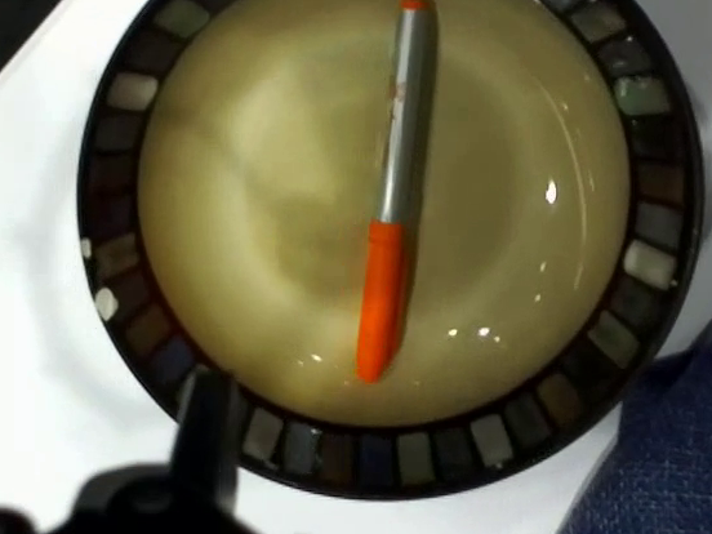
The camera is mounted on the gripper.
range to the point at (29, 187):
351 mm
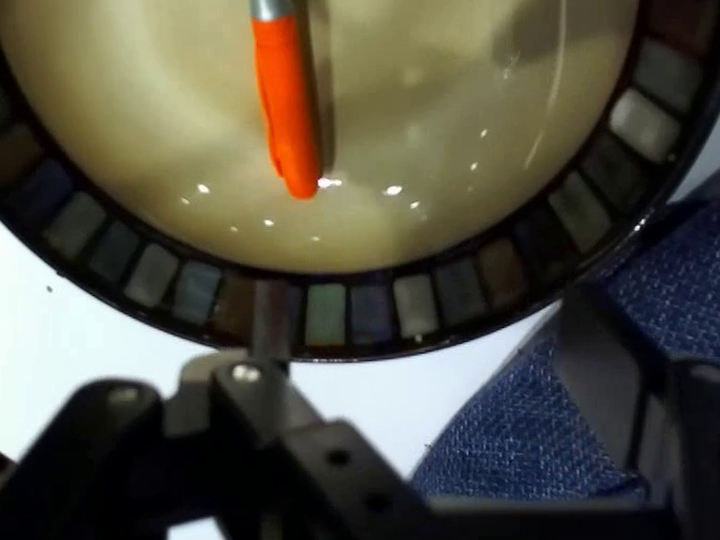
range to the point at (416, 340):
237 mm
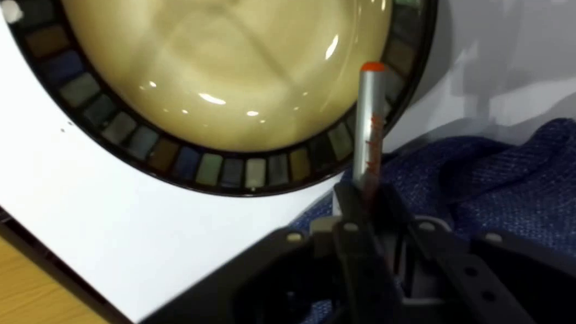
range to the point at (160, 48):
236 mm
